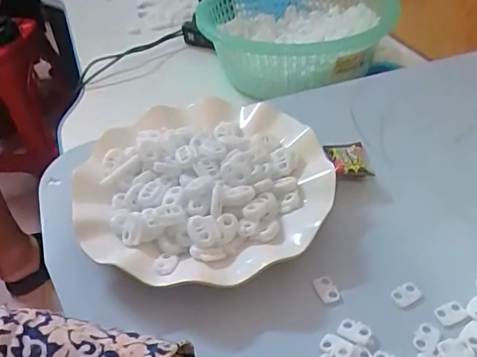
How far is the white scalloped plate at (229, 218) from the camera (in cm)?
35.7
